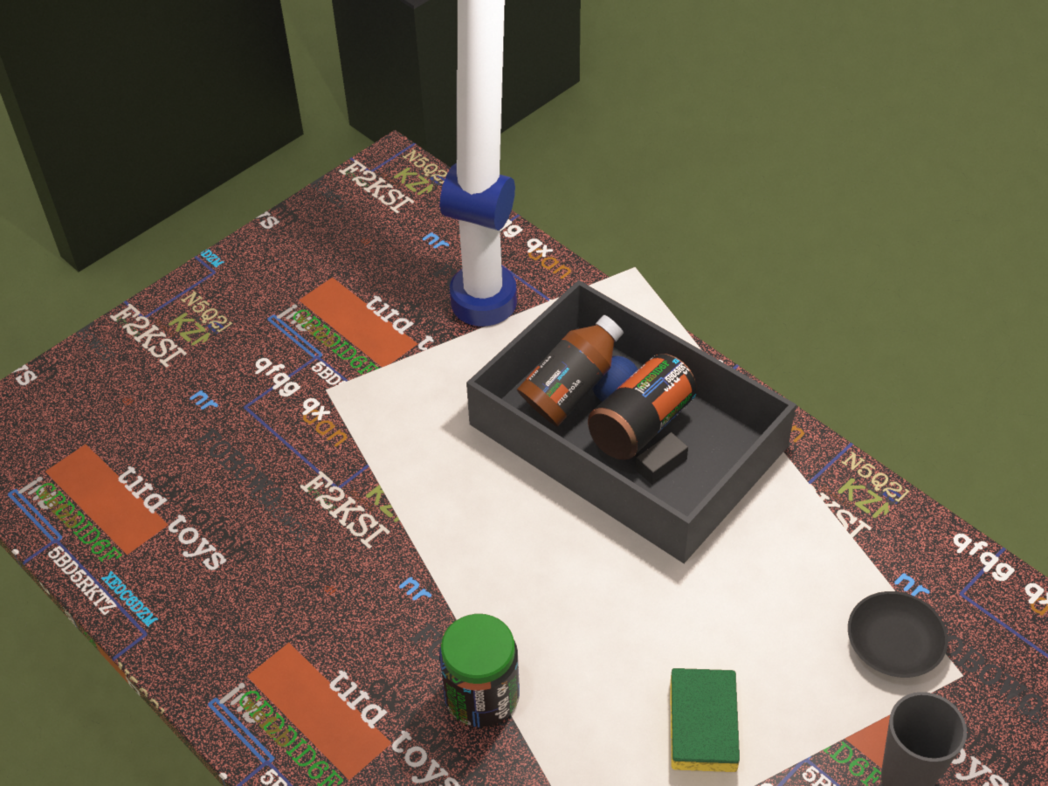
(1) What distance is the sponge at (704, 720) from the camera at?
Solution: 4.6 ft
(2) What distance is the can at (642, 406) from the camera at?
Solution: 5.2 ft
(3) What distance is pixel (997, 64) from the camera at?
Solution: 11.1 ft
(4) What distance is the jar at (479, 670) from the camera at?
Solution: 4.5 ft
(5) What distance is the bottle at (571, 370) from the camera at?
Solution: 5.3 ft
